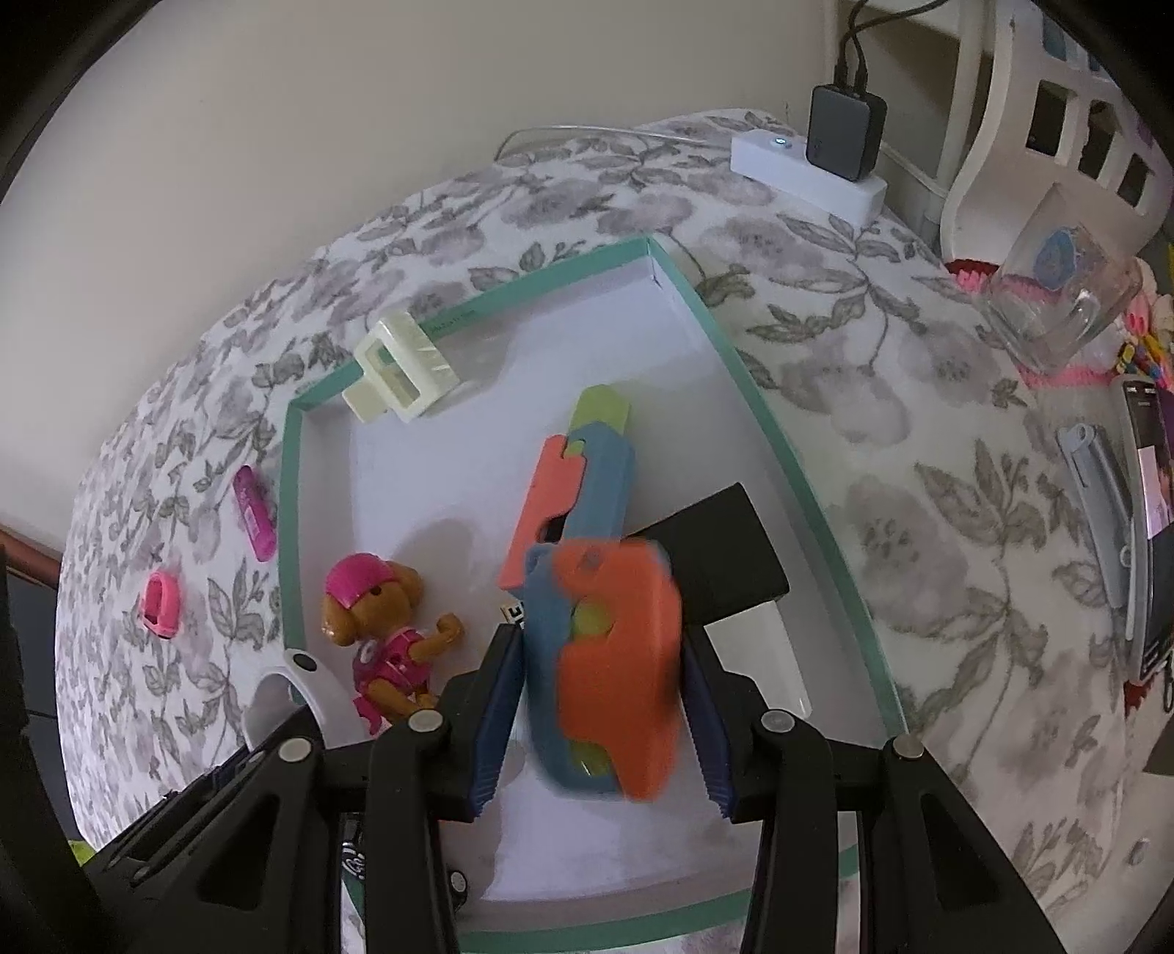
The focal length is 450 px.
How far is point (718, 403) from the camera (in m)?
0.194
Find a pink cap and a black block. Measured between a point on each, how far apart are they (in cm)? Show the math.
Pink cap: at (356, 579), depth ≈ 16.2 cm
Black block: at (720, 551), depth ≈ 14.4 cm
Gap in the image plane ≈ 13.7 cm
Depth gap = 16.2 - 14.4 = 1.8 cm
Distance = sqrt(gap in the image plane^2 + depth gap^2) = sqrt(13.7^2 + 1.8^2) = 13.8 cm
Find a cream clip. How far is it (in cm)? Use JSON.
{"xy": [400, 364], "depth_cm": 19.6}
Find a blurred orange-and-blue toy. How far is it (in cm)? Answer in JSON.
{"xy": [610, 661], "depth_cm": 10.6}
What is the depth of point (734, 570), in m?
0.141
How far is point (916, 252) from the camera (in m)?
0.208
